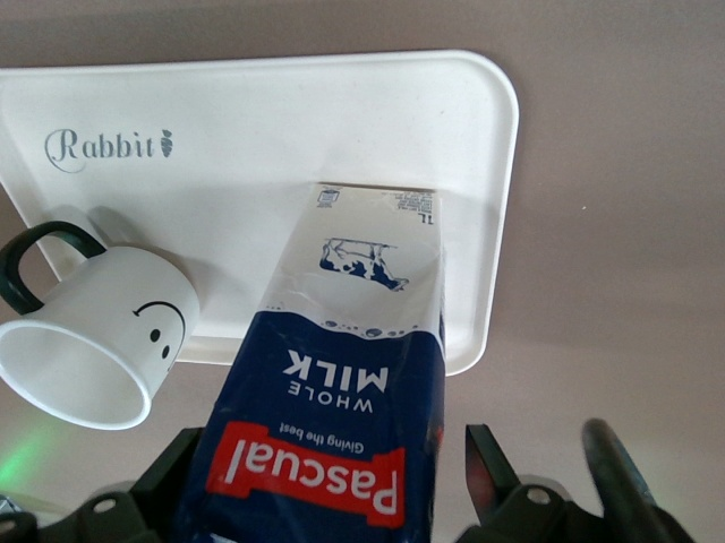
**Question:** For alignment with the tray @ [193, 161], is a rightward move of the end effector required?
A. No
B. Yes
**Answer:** A

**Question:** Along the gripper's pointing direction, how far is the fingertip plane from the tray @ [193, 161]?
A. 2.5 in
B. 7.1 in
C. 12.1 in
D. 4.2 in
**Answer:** D

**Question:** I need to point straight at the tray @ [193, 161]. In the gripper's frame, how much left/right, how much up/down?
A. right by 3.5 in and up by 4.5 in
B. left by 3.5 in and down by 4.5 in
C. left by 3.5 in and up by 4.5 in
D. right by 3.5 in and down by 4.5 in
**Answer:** C

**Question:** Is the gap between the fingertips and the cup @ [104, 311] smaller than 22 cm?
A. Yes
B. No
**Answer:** A

